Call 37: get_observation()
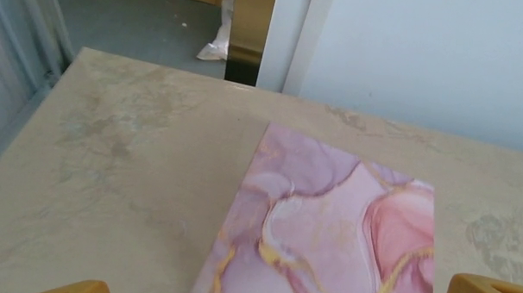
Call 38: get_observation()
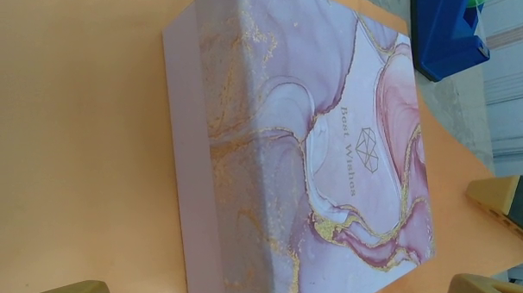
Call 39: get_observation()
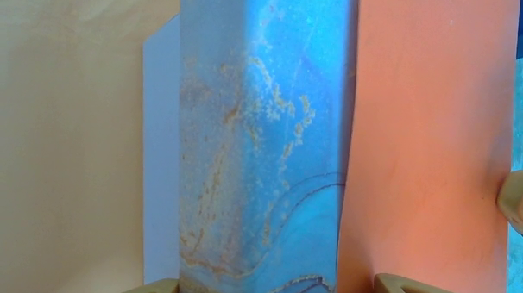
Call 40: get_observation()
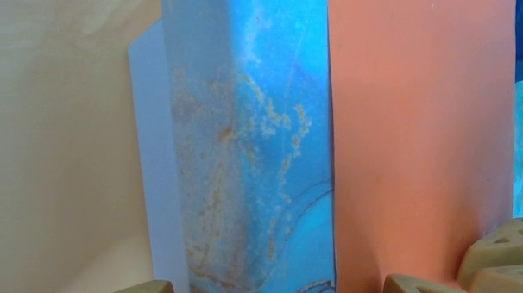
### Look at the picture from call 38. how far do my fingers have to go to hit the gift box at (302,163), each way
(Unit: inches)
right 0.4, up 0.5, forward 2.3

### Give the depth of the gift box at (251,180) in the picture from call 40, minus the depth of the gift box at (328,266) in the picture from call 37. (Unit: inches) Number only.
-6.1

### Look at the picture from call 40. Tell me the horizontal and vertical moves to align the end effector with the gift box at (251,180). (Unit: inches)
left 0.2, up 1.7

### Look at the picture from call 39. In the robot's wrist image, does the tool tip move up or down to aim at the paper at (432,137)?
up

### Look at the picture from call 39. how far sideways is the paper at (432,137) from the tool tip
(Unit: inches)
right 2.0

